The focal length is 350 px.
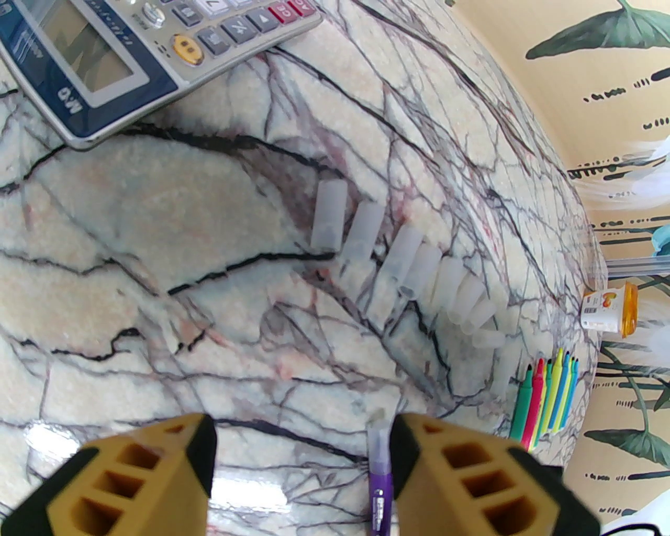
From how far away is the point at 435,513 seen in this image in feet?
0.17

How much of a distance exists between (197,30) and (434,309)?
22.1 cm

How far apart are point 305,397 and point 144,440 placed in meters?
0.12

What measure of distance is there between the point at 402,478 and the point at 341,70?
0.22 metres

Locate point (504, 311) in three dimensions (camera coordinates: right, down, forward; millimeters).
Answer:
(185, 50, 280)

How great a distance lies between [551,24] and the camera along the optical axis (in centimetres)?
25.6

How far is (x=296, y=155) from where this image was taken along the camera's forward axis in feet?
0.59

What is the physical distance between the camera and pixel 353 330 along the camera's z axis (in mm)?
191

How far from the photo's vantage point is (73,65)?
0.295 feet

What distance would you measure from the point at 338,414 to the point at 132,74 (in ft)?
0.65

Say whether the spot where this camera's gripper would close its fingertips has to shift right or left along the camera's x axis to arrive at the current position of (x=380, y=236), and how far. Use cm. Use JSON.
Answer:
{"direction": "right", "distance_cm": 5.1}

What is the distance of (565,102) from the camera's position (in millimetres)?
354

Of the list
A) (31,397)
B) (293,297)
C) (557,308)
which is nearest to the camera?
(31,397)

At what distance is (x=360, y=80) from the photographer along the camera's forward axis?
0.679ft

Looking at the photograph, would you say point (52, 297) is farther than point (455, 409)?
No

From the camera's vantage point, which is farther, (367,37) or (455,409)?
(455,409)

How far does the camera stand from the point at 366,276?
0.20m

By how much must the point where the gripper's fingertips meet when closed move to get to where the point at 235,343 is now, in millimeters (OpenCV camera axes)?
(-27, -6, 66)

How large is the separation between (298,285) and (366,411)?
0.297 ft

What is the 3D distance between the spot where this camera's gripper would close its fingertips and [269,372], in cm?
7.6

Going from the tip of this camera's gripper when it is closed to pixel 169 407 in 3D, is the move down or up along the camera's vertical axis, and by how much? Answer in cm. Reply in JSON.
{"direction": "down", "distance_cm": 2.3}

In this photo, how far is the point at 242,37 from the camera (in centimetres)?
14.7

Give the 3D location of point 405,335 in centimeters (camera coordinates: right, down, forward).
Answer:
(6.4, 4.9, 21.2)

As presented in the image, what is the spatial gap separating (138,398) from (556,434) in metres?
0.61

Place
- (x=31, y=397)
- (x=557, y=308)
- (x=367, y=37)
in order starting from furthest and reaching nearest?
(x=557, y=308)
(x=367, y=37)
(x=31, y=397)

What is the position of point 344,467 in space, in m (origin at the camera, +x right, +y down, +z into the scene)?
(0.025, 0.129, 0.184)

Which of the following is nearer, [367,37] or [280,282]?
[280,282]
